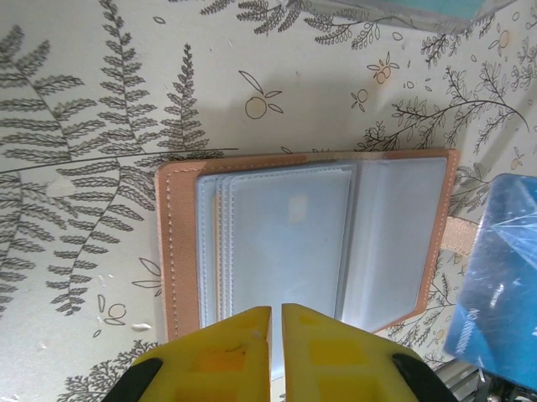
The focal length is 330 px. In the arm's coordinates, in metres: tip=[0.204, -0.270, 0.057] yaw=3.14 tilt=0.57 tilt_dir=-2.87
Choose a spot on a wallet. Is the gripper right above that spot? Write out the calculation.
Wallet: at (334, 234)
Going straight down, the gripper lands at: (230, 273)
Error right in the image ≈ 0.049 m
Error up in the image ≈ 0.005 m
Image right, in the arm's axes = (cos(yaw), sin(yaw)) = (cos(3.14), sin(3.14)) = (-1.000, 0.002)
Image up, in the arm's axes = (-sin(yaw), cos(yaw)) = (-0.002, -1.000)
Move = error right × image right + error up × image up = 0.049 × (-1.000, 0.002) + 0.005 × (-0.002, -1.000) = (-0.049, -0.005) m
Target = tip + move = (0.204, -0.270) + (-0.049, -0.005) = (0.155, -0.275) m
Length of the move = √((-0.049)² + (-0.005)²) = 0.049 m
Lined up (within 0.02 m)? 0.049 ≥ 0.02, so no
